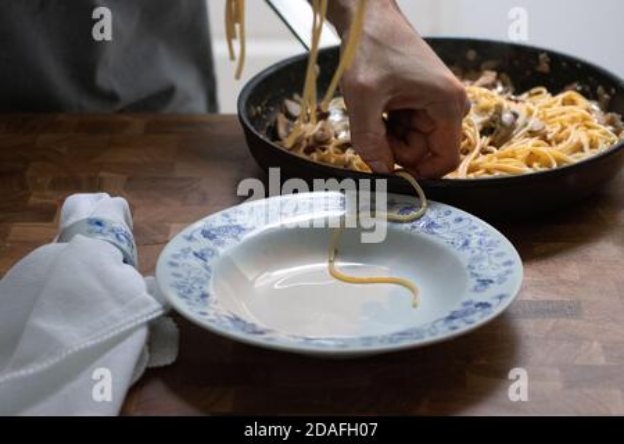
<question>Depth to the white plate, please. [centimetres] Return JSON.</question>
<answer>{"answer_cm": 97.0}</answer>
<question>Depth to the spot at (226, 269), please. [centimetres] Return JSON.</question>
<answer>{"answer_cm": 98.9}</answer>
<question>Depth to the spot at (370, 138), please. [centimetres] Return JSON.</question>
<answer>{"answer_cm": 107.1}</answer>
